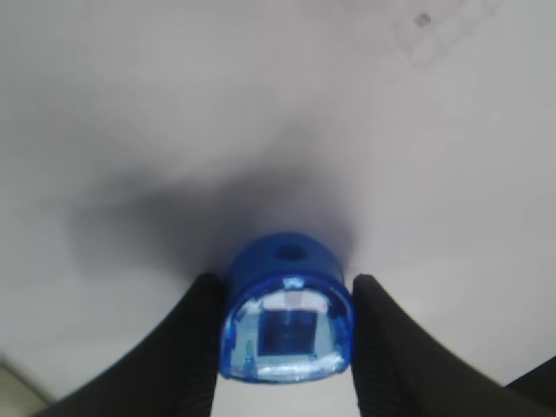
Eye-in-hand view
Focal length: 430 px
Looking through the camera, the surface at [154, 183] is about 10.0cm away.
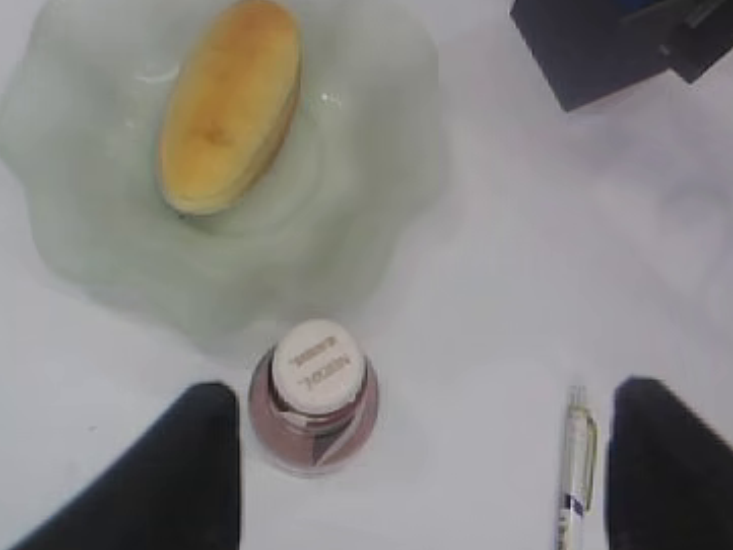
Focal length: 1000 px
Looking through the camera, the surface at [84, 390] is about 50.5cm away.
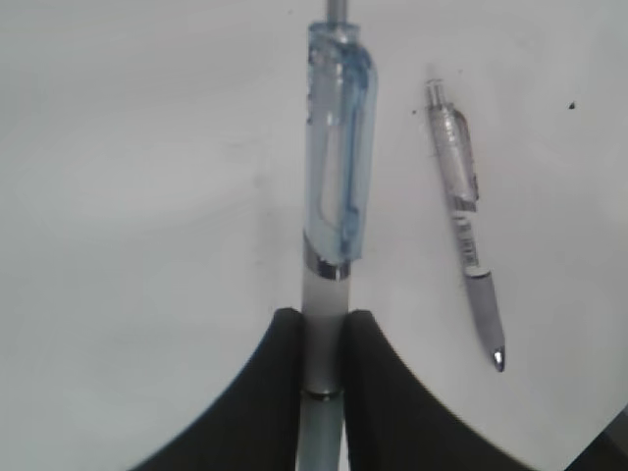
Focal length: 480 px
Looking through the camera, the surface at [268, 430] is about 7.1cm away.
